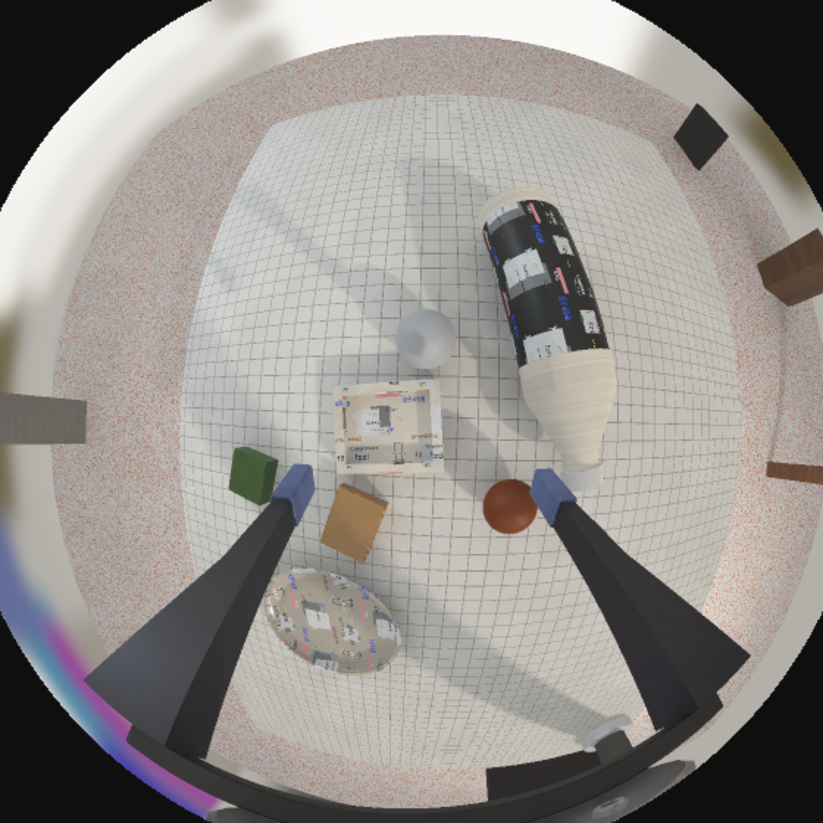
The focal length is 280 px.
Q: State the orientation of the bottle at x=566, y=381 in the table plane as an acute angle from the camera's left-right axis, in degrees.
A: Roughly 81°
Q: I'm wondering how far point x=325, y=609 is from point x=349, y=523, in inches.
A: Roughly 4.1 inches
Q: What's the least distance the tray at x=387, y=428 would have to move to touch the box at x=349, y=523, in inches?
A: Roughly 0.4 inches
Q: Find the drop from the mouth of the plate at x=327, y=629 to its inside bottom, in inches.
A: Roughly 0.4 inches
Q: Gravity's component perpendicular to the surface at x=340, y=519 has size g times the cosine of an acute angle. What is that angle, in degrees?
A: Roughly 0°
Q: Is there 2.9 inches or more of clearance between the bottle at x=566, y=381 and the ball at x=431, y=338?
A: Nope
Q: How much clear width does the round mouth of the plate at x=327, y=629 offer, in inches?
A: Roughly 5.1 inches
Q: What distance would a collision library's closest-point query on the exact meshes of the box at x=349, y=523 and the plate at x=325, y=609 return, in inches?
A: Roughly 0.8 inches
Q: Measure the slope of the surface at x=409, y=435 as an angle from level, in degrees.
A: Roughly 0°
